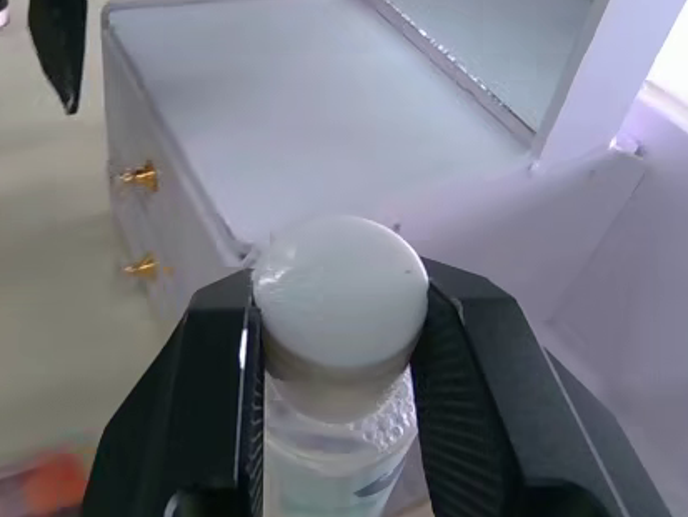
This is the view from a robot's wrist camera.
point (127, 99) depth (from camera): 26.5 cm
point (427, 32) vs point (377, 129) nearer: point (377, 129)
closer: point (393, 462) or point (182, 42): point (393, 462)
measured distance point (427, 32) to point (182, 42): 11.1 cm
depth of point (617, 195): 28.0 cm
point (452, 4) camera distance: 32.7 cm
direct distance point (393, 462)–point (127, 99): 20.8 cm
